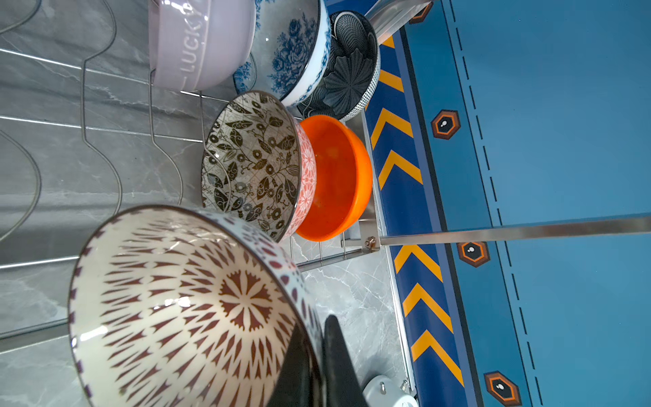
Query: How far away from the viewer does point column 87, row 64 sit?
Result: Approximately 195 mm.
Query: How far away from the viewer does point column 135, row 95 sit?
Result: Approximately 212 mm.
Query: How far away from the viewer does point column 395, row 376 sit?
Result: Approximately 365 mm.
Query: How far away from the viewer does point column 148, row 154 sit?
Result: Approximately 211 mm.
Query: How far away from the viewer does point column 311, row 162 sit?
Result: Approximately 158 mm.
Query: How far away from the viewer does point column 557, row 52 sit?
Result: Approximately 275 mm.
